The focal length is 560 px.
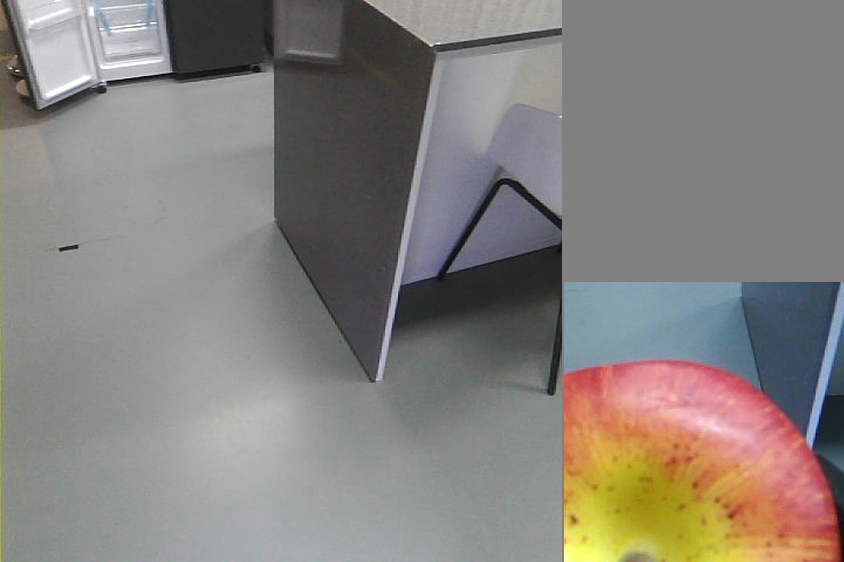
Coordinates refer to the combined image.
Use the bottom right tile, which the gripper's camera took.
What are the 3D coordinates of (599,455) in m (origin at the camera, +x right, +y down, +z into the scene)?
(-0.017, 0.005, 0.089)

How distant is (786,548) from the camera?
0.292 feet

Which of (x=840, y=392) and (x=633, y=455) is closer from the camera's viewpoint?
(x=633, y=455)

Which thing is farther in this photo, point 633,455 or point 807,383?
point 807,383

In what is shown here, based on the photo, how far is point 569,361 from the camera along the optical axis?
5.681 ft

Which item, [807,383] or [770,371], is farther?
[770,371]

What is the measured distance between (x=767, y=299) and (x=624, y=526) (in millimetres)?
1441

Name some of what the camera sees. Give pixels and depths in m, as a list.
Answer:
- apple (640, 507): 0.090 m

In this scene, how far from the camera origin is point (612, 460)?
89 millimetres

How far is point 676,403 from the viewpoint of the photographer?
0.09 meters

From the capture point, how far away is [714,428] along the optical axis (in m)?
0.09

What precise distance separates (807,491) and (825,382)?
3.431ft

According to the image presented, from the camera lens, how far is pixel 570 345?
70.26 inches

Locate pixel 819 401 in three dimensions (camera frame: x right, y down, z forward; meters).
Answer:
(0.229, -0.043, 1.154)

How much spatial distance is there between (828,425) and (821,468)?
1.53 m

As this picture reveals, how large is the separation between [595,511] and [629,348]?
1721 millimetres

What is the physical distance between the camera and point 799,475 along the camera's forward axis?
0.09 meters

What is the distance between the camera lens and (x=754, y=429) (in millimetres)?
94
